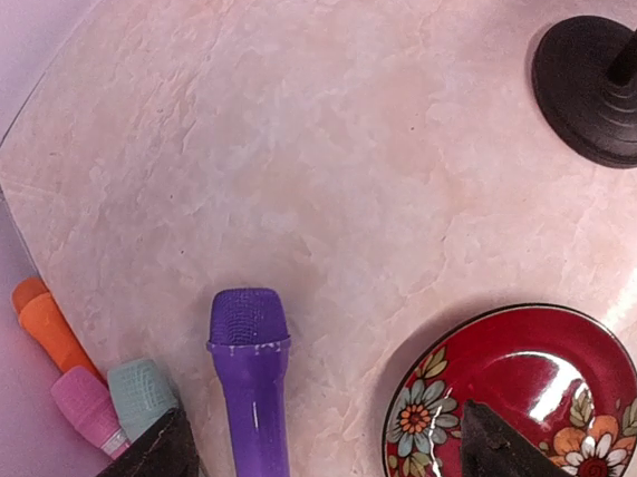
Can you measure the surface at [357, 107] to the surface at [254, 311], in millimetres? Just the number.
145
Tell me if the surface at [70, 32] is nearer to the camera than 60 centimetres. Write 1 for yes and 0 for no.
1
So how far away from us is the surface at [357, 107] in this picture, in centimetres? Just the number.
25.0
